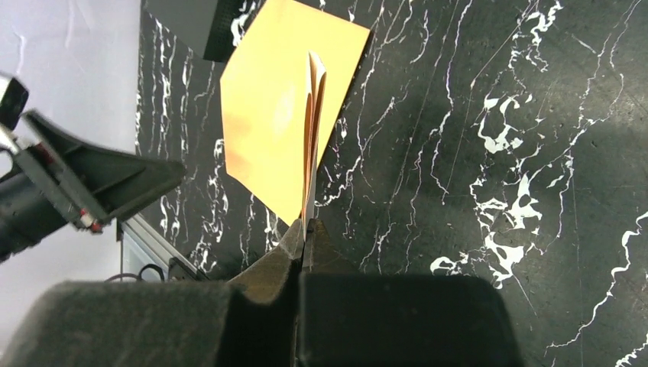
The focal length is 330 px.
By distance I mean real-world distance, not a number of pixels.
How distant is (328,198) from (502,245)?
0.165m

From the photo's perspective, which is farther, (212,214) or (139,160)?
(212,214)

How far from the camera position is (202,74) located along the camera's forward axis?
0.449m

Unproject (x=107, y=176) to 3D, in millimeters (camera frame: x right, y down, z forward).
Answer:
(-180, -9, 272)

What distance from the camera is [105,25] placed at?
1.778ft

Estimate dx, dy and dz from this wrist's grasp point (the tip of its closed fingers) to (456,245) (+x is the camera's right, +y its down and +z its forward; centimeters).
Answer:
(11.5, 3.0, 11.9)

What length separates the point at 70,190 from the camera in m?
0.255

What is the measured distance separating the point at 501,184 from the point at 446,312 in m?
0.242

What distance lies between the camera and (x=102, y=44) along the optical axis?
21.64 inches

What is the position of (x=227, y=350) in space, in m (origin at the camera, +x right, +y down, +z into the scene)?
(-0.012, 0.021, 0.041)

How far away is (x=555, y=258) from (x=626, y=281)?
37 millimetres

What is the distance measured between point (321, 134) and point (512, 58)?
176 millimetres

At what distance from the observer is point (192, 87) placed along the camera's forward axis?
469mm

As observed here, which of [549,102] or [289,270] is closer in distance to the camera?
[289,270]

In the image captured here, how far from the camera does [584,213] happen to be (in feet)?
0.702

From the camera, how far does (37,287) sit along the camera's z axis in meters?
0.617

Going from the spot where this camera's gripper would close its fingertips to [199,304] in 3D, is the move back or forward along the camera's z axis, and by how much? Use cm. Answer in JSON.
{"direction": "back", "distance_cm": 11.7}

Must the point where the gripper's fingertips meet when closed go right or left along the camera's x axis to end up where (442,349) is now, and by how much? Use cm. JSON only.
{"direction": "right", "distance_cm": 1.8}

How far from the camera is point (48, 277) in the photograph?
0.626 meters

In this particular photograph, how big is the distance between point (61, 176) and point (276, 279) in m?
0.261

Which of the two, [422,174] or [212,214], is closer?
[422,174]

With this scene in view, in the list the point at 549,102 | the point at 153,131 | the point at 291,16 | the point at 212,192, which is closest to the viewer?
the point at 549,102

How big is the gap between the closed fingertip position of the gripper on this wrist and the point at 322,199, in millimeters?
200

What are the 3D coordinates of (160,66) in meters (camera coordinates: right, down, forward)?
(-0.256, -0.187, 0.513)

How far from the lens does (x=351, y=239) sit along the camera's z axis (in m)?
0.332

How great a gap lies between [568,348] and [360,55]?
279mm

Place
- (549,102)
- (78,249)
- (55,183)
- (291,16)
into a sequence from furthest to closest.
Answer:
1. (78,249)
2. (291,16)
3. (55,183)
4. (549,102)
